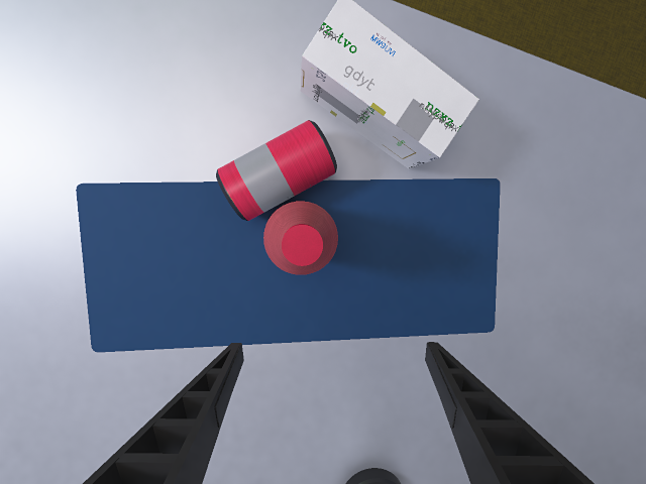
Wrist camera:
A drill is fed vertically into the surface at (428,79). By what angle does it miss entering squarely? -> 0°.
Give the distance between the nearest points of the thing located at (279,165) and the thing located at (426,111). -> 3.0 centimeters.
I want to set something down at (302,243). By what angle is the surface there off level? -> 0°.
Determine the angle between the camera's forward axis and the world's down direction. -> 8°.
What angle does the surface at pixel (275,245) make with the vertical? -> 29°.
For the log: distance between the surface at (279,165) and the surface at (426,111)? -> 15.5 centimeters.
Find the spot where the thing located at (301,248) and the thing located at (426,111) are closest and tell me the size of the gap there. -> 10.7 centimeters.
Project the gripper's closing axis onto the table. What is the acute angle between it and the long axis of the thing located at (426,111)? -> 35°.
